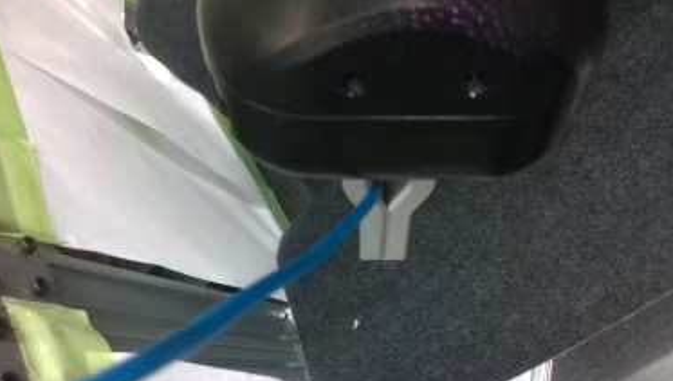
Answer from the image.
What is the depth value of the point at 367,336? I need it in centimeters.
53.0 centimeters from the camera.
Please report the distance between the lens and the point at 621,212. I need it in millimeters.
Maybe 477 millimeters.
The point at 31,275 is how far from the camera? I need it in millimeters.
Around 304 millimeters.
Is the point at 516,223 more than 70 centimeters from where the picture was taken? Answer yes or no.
no
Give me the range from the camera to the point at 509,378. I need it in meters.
0.468 meters.
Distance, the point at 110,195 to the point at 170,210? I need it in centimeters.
7.6 centimeters or so.
